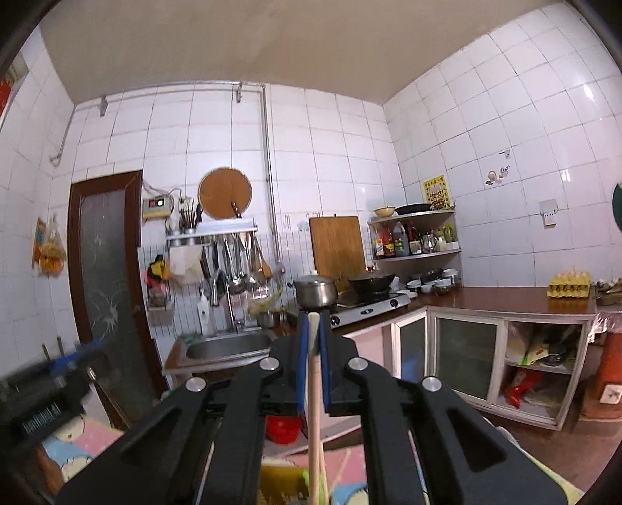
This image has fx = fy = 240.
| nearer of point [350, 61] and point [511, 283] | Point [511, 283] |
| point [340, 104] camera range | 2.00 metres |
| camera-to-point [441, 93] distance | 1.53 metres |
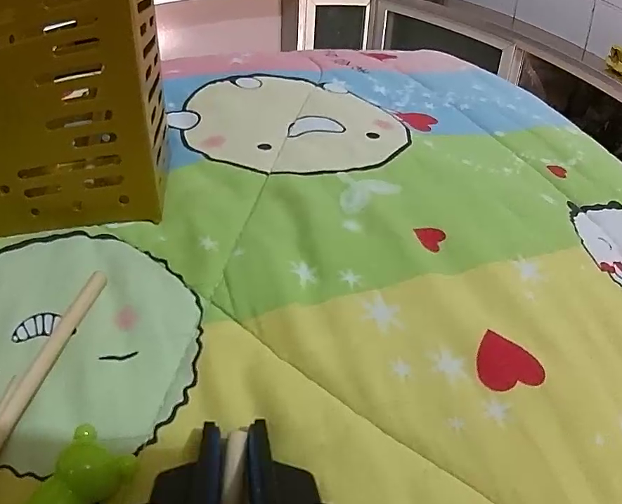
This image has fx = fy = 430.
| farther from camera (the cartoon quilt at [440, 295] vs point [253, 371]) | The cartoon quilt at [440, 295] |
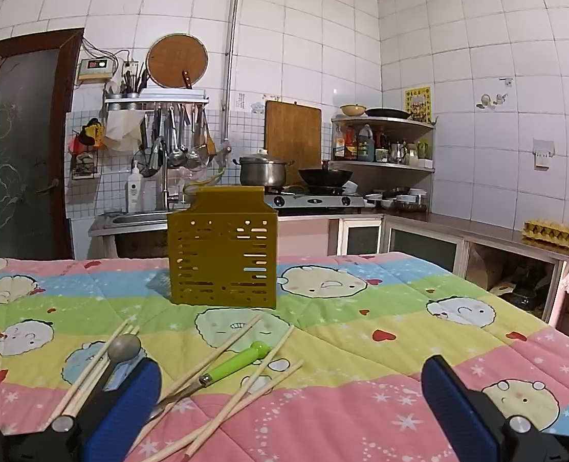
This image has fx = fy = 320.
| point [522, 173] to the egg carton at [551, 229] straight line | 0.52 metres |
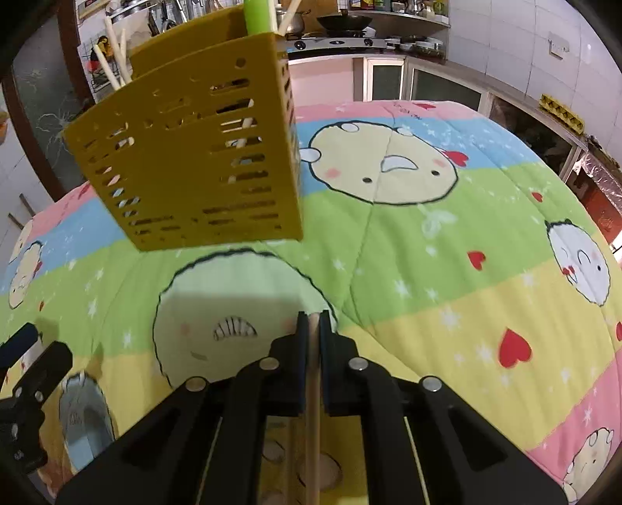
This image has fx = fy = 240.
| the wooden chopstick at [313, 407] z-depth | 0.10 metres |
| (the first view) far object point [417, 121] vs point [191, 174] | Point [417, 121] |
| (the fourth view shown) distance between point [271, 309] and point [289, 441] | 0.07 metres |
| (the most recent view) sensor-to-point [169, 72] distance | 0.07 metres |
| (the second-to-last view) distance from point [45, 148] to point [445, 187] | 2.55 metres |
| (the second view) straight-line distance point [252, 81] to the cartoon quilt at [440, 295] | 0.22 metres |
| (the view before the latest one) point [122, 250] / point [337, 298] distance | 1.11 metres |
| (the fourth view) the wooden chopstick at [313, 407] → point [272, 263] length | 0.09 metres |
